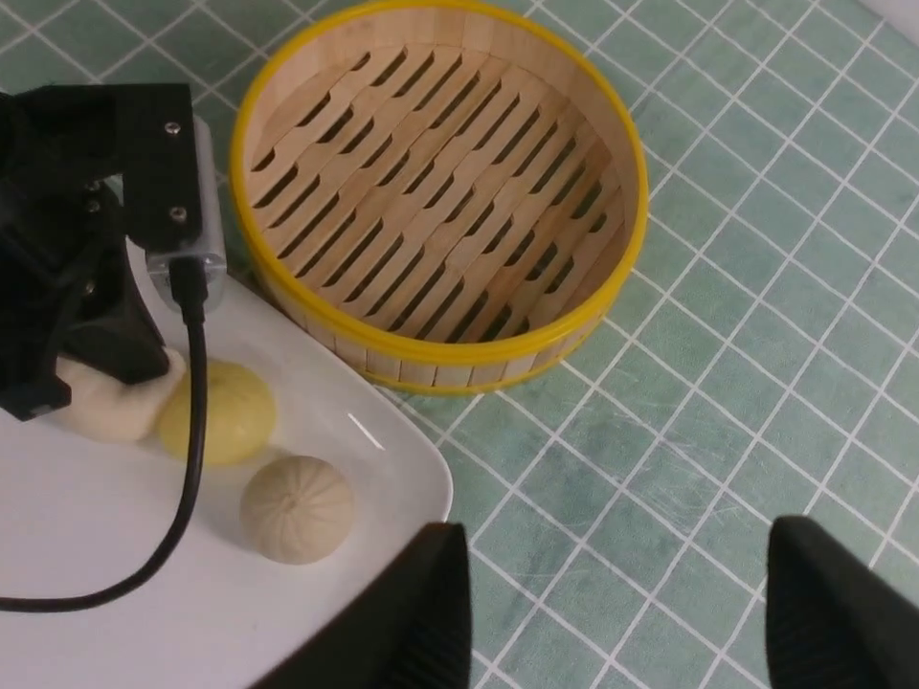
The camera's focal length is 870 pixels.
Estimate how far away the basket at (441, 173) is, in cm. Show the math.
Real size: about 22.3 cm
Edges: (269, 62), (604, 313)
Apparent size = sqrt((604 - 269)^2 + (313 - 62)^2) = 419 px
Depth = focal length * real size / apparent size = 870 * 22.3 / 419 = 46.3 cm
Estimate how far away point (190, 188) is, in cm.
32.5
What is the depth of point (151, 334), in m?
0.381
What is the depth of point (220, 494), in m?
0.439
